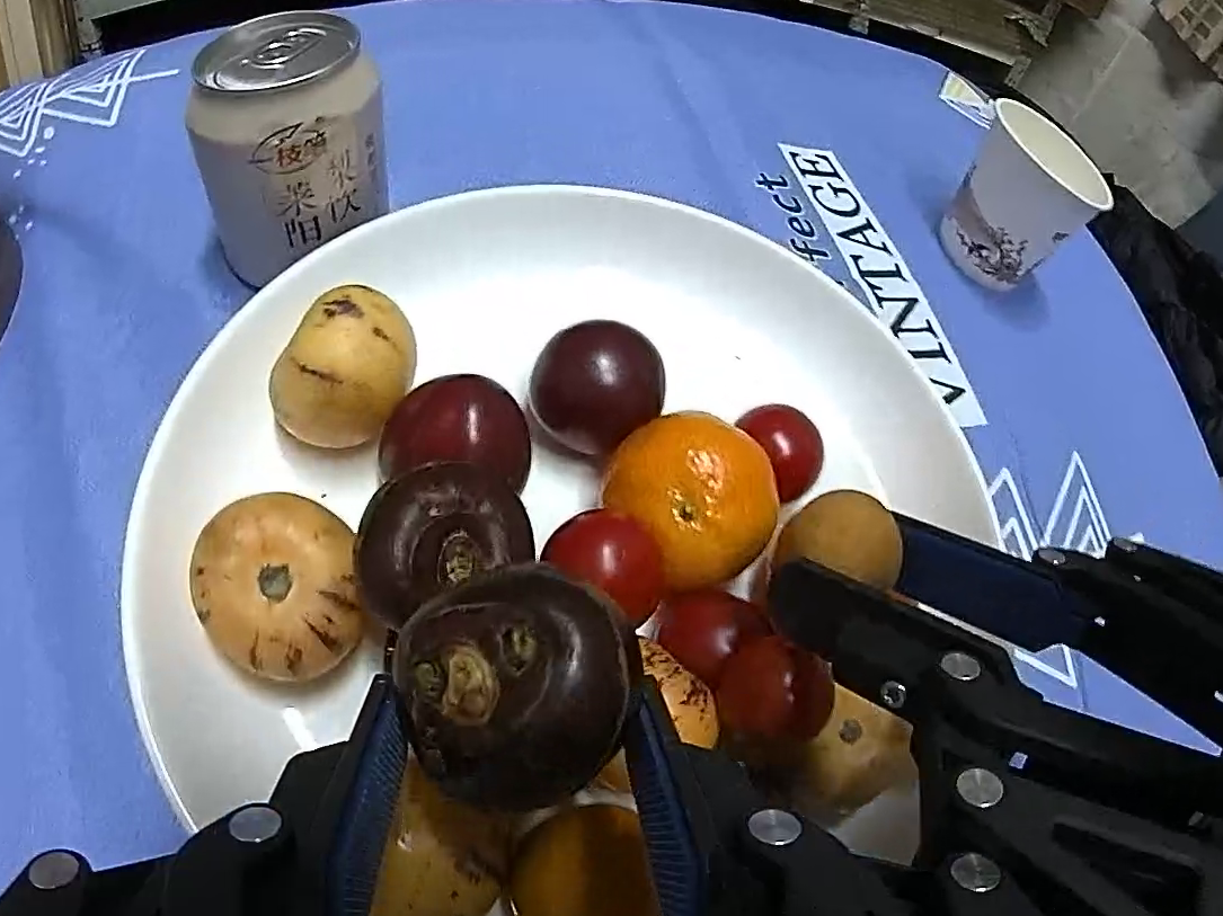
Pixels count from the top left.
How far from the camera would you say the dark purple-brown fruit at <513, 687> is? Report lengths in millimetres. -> 99 mm
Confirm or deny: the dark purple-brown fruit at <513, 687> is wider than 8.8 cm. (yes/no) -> no
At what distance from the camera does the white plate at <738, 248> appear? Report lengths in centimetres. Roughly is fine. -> 22 cm
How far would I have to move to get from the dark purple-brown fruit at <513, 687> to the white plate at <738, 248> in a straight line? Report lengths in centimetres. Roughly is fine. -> 19 cm
